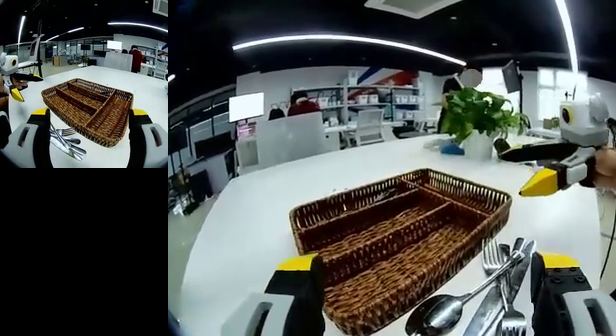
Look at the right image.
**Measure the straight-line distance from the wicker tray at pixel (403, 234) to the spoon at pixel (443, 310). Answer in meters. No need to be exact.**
Best guess: 0.12 m.

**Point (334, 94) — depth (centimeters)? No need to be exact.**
415 cm or so.

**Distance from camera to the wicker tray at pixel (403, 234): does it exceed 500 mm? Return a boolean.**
false

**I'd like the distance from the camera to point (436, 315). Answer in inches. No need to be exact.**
Around 6 in.

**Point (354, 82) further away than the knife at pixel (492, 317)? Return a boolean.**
true

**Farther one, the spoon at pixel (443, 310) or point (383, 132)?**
It's point (383, 132).

